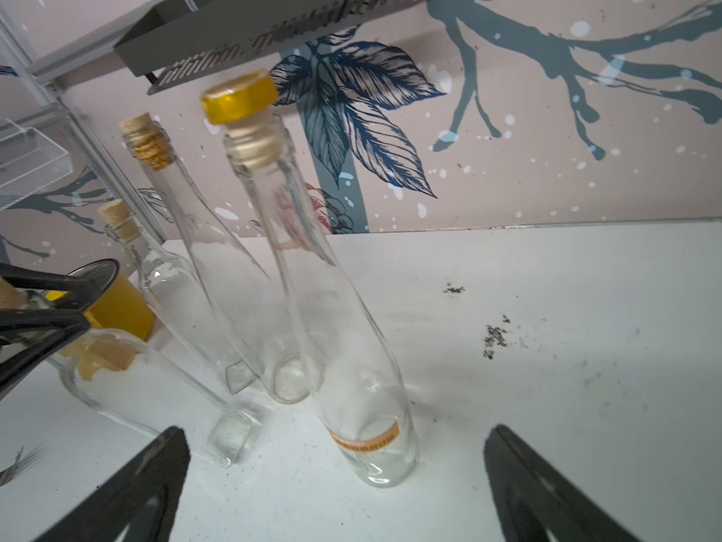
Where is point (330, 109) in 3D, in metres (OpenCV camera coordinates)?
(-0.055, -0.261, 0.525)

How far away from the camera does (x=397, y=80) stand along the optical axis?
1.553ft

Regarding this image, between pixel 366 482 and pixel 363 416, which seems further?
pixel 366 482

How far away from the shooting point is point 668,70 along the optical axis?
39.5 centimetres

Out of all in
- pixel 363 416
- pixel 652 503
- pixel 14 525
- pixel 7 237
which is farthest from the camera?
pixel 7 237

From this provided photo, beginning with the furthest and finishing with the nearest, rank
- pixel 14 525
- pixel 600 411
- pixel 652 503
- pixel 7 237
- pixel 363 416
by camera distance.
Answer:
pixel 7 237
pixel 14 525
pixel 600 411
pixel 652 503
pixel 363 416

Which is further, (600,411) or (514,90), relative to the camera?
(514,90)

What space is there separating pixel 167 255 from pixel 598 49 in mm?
561

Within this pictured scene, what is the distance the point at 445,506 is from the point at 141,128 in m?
0.388

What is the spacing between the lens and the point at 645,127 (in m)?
0.437

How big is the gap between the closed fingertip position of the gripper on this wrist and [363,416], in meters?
0.132

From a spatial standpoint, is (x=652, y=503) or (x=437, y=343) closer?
(x=652, y=503)

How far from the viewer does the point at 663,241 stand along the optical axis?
451mm

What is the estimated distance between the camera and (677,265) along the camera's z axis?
1.381ft

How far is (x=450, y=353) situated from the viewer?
400mm

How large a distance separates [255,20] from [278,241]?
0.296 meters

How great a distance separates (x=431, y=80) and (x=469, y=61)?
0.054 m

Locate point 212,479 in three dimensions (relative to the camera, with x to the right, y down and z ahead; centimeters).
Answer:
(-17.5, 22.8, 34.5)

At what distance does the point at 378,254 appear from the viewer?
1.866 feet

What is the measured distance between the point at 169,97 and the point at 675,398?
0.857 meters

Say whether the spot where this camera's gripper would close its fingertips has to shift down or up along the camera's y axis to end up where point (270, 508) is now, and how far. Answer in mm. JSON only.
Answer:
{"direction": "down", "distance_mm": 183}

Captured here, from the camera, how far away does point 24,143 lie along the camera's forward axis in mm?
543

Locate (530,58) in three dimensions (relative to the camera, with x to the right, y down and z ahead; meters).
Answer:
(0.222, -0.262, 0.419)

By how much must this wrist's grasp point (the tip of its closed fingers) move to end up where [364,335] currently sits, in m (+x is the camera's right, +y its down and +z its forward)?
(0.009, -0.012, 0.097)

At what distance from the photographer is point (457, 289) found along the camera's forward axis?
0.471m

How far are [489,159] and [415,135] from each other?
126 millimetres

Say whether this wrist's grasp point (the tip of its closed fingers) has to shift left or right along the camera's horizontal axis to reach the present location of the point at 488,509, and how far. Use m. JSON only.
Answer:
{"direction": "right", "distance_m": 0.120}
